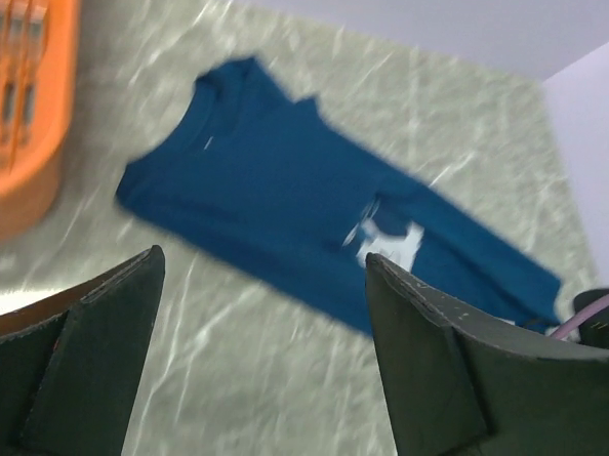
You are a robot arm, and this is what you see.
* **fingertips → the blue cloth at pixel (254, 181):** 33 centimeters.
